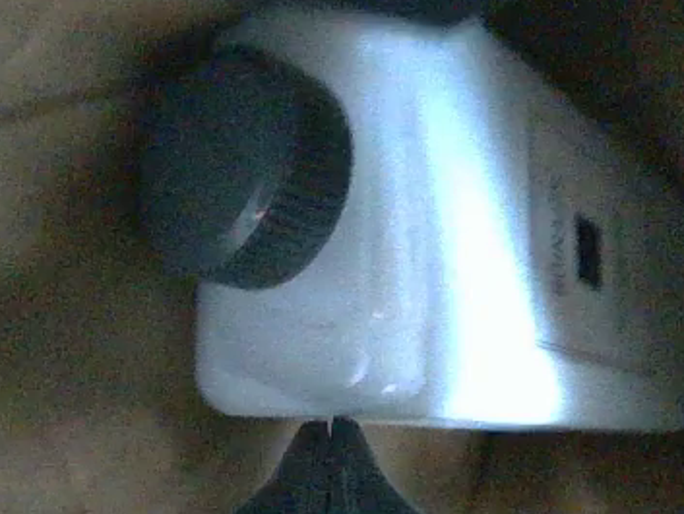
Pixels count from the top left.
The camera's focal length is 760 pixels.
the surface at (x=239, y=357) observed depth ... 126 millimetres
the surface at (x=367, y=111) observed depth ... 114 millimetres
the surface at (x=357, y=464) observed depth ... 109 millimetres
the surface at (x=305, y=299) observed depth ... 120 millimetres
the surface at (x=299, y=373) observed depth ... 122 millimetres
